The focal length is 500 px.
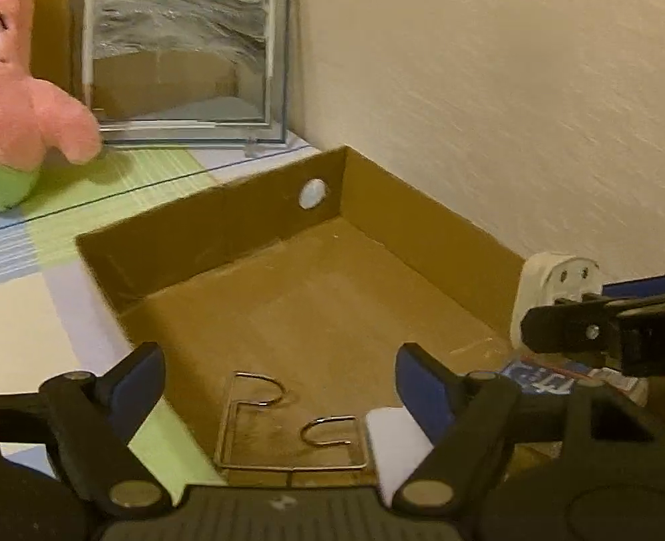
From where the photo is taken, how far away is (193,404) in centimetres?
25.7

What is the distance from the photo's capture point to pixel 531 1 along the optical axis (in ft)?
0.90

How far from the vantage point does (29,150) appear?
34.1cm

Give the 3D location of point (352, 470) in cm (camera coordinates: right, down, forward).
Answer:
(1.2, 10.2, 24.1)

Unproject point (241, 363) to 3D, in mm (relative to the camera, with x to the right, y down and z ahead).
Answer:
(-52, 54, 284)

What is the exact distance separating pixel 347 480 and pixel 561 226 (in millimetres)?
219

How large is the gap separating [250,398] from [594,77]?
0.28 metres

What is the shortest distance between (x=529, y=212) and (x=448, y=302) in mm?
88

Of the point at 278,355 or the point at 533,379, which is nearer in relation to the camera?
the point at 533,379

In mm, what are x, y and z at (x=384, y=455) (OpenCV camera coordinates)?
(26, 88, 225)

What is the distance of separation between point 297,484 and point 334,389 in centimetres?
6.4

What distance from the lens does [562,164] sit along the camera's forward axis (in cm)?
30.5

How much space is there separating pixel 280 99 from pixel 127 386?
15.88 inches

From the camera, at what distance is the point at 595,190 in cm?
29.2

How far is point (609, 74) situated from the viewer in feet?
0.83

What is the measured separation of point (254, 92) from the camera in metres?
0.46

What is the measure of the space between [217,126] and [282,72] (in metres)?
0.08

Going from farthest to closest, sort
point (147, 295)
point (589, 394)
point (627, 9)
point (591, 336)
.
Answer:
point (147, 295), point (627, 9), point (591, 336), point (589, 394)

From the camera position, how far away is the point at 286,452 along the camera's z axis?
0.24 metres

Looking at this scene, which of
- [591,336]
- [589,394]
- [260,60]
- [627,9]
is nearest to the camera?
[589,394]

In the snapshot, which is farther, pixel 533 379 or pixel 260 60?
pixel 260 60

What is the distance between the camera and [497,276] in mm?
306

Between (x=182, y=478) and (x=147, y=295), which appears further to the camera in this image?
(x=147, y=295)
